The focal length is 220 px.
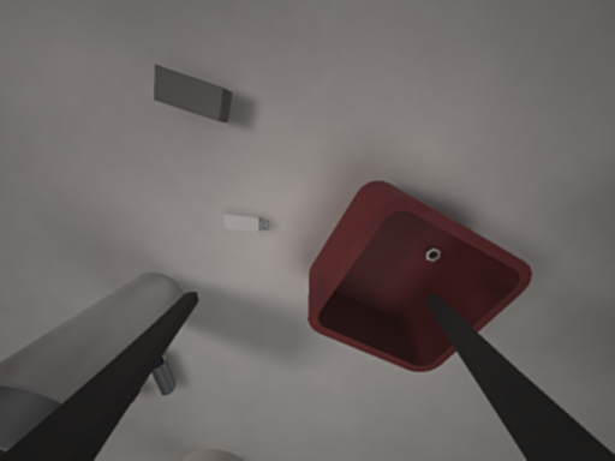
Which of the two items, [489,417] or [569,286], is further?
[489,417]

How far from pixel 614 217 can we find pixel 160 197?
0.327 m

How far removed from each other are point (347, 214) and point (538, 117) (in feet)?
0.423

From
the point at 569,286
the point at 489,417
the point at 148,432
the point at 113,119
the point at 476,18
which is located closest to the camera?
the point at 476,18

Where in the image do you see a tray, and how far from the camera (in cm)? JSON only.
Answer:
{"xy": [405, 277], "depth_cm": 18.0}

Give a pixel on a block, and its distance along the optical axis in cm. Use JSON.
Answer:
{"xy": [191, 94], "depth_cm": 12.4}

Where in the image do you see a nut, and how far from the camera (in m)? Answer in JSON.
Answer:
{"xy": [434, 256], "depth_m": 0.169}

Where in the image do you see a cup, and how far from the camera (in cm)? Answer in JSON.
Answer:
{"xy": [77, 352], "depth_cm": 11.3}

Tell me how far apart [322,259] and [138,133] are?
0.148m

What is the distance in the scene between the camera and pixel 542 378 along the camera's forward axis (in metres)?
0.227

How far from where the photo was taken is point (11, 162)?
0.508 ft

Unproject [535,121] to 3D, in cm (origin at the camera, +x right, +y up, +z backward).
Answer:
(14.0, 6.7, -13.8)

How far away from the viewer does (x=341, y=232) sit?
0.487ft

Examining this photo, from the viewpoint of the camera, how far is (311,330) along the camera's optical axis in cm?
20.9

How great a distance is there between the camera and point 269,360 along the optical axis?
0.740ft

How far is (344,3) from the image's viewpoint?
0.118 m

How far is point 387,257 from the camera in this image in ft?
0.569

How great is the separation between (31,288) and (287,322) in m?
0.227

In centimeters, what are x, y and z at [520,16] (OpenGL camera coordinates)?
(11.3, 11.4, -11.9)

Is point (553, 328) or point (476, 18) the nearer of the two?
point (476, 18)

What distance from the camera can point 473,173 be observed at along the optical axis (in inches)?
5.93

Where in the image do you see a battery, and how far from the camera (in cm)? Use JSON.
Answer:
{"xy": [163, 377], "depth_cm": 22.1}
